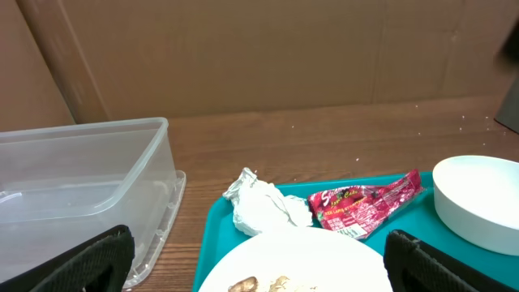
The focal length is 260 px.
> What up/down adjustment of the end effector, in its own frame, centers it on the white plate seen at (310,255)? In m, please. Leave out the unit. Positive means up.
-0.136
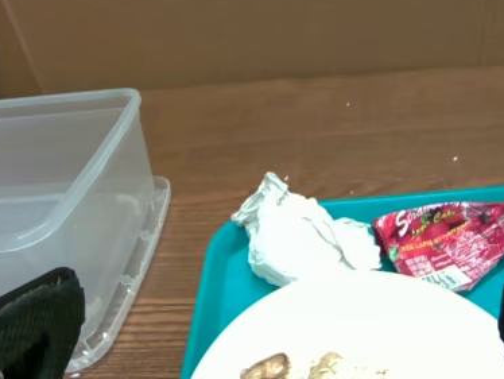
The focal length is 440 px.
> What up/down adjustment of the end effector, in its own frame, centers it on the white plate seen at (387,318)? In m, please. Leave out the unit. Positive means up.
-0.135
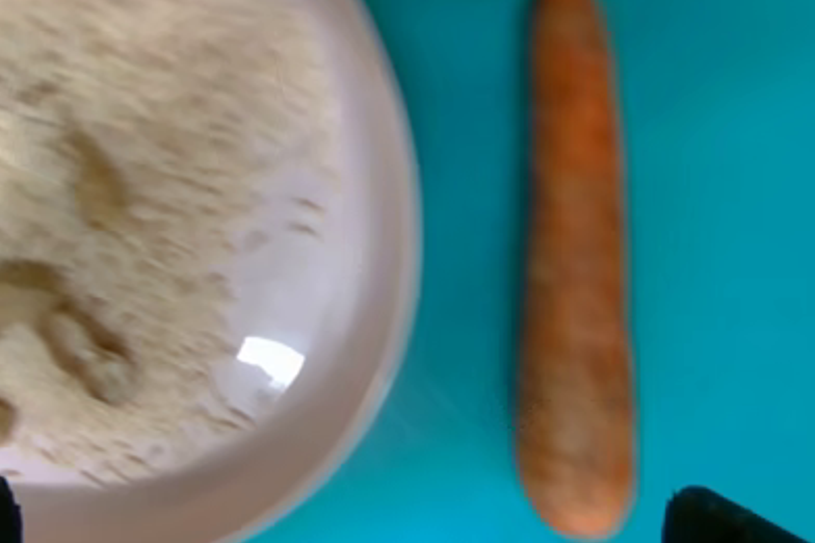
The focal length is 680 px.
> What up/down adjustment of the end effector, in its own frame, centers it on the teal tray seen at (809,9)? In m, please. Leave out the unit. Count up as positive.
+0.061
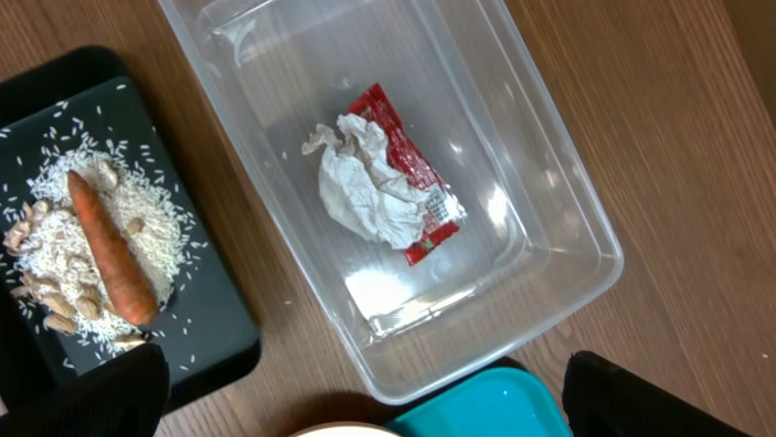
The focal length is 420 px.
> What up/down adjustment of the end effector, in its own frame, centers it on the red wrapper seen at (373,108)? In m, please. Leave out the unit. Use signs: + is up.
+0.012
